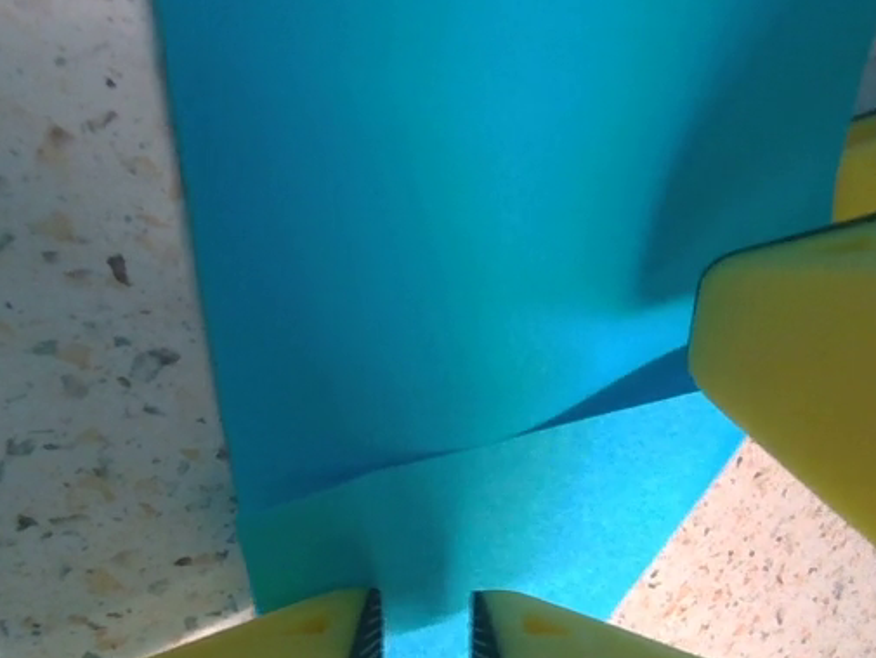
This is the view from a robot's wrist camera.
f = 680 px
Q: The blue sheet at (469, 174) — depth in m?
A: 0.091 m
Q: Could you work out how far sideways the hand must move to line up with the blue sheet in m?
A: 0.005 m to the right
